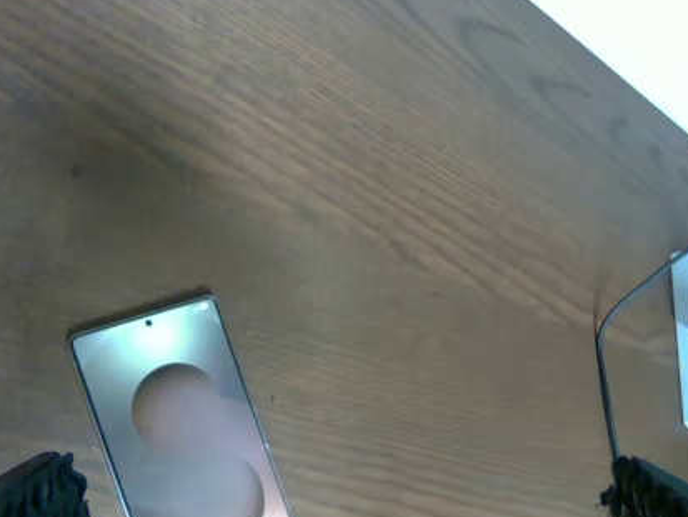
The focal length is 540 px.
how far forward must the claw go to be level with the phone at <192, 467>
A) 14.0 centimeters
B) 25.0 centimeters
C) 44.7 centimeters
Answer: A)
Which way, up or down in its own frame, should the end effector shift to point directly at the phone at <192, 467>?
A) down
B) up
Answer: A)
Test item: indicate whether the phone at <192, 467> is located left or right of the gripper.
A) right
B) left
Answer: B)
